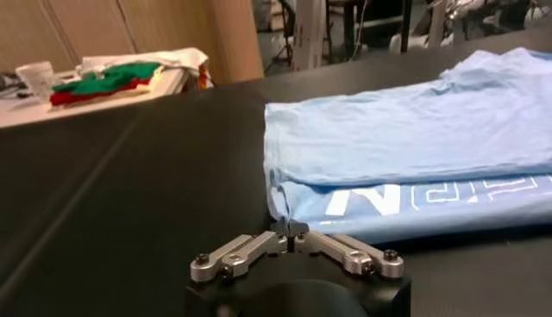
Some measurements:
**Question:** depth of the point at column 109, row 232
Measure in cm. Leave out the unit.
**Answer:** 29.6

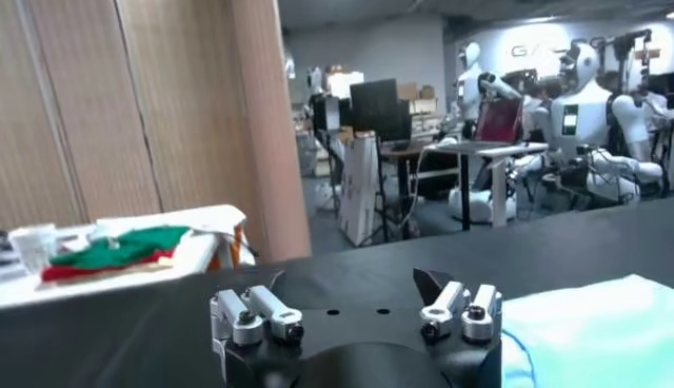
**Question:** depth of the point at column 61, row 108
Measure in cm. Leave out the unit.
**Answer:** 167.2

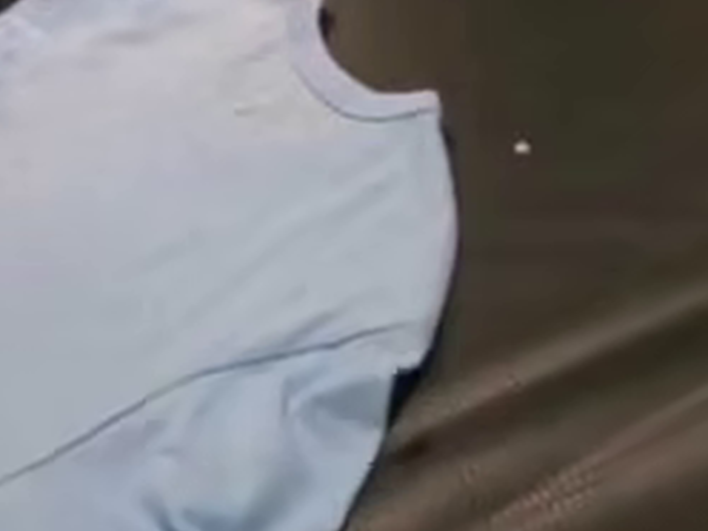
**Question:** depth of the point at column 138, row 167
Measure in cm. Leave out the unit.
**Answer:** 36.5

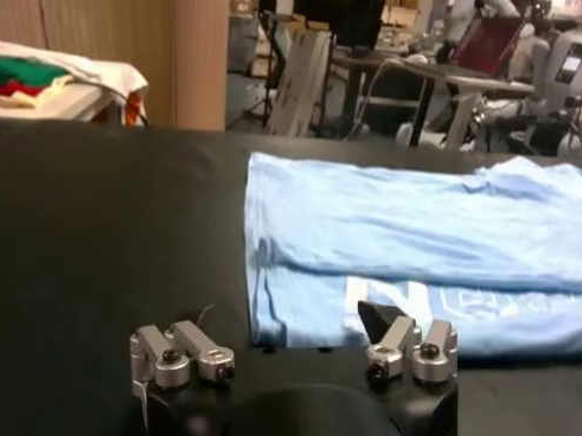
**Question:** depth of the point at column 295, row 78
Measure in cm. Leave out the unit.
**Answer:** 264.4

